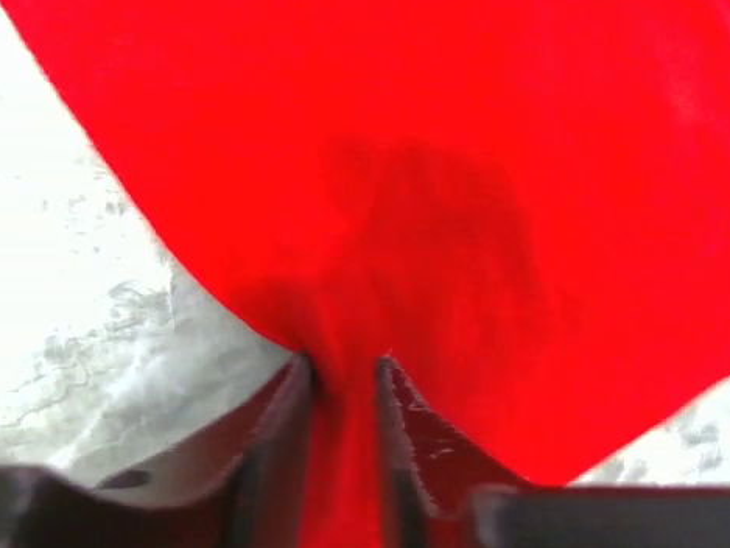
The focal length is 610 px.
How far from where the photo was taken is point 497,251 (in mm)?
158

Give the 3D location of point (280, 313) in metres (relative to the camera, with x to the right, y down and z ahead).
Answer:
(-0.020, 0.009, 0.145)

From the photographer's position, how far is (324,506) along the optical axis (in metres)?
0.156

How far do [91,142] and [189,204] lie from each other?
0.023 metres

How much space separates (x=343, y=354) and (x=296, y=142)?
0.170 feet

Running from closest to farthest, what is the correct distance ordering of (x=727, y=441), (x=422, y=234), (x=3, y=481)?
(x=3, y=481) → (x=422, y=234) → (x=727, y=441)

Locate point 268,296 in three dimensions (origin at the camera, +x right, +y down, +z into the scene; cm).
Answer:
(-2.3, 0.5, 14.3)

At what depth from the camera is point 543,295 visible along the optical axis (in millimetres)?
164

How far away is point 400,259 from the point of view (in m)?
0.150

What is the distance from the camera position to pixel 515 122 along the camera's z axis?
15.2 centimetres

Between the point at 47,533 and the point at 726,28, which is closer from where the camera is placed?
the point at 47,533

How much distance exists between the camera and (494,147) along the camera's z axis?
0.497 ft

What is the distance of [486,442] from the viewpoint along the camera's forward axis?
0.296 ft

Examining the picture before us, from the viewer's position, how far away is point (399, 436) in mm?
106

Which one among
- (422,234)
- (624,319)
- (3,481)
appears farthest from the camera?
(624,319)

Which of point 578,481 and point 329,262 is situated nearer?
point 329,262

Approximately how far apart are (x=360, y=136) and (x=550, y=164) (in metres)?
0.051

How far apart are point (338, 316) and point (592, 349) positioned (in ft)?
0.255

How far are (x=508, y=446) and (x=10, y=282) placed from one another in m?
0.134

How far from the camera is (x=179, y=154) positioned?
0.131m

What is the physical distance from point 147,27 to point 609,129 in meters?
0.115

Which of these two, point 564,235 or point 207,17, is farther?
point 564,235

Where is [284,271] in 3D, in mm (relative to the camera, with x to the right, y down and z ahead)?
(-19, 0, 142)
